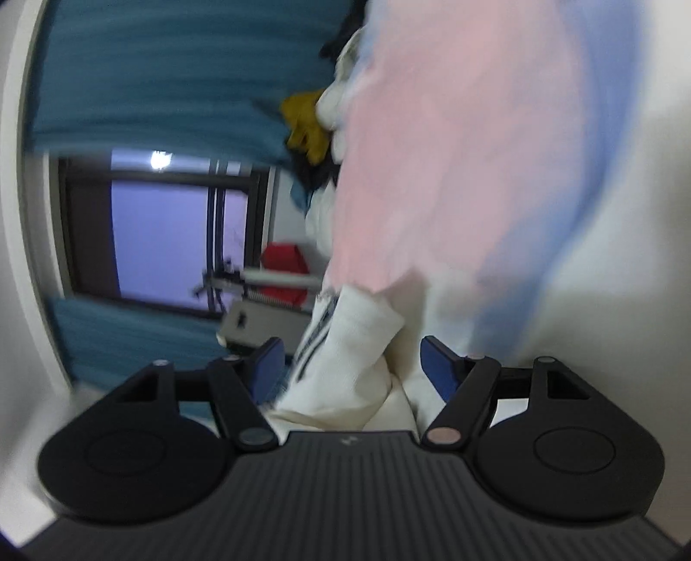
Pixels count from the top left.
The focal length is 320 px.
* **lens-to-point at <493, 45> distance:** 156 millimetres
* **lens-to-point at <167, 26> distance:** 1069 millimetres
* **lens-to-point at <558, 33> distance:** 103 millimetres
